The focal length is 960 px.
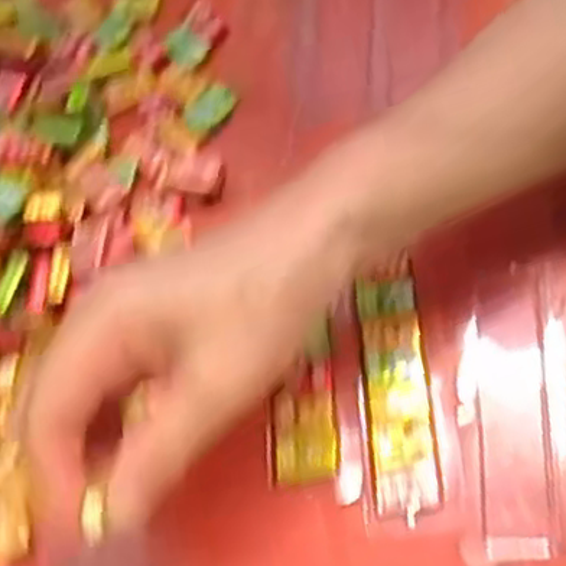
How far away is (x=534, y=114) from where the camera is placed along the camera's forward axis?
36.9cm

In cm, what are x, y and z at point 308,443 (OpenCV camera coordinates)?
(1.2, 6.9, 41.9)

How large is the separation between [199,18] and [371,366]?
220 millimetres

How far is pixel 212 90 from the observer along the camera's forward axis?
507 mm

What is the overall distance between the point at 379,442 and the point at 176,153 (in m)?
0.175

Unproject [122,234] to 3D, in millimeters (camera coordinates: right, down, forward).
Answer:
(-75, -23, 464)

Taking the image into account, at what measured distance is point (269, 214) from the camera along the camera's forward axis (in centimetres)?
34.8

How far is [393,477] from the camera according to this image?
40.9 centimetres

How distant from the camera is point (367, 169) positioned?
1.171 feet

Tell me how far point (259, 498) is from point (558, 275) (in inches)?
6.70

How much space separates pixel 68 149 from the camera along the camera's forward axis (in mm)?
486

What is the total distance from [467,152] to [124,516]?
18.0 centimetres

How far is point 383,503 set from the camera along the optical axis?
40.5 cm

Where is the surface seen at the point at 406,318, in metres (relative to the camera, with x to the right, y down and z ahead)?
(0.057, 0.016, 0.436)

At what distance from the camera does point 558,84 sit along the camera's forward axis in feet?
1.203

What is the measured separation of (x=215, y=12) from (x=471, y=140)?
212 mm

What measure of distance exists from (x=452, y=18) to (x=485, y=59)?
0.123 metres

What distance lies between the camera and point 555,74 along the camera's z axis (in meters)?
0.365
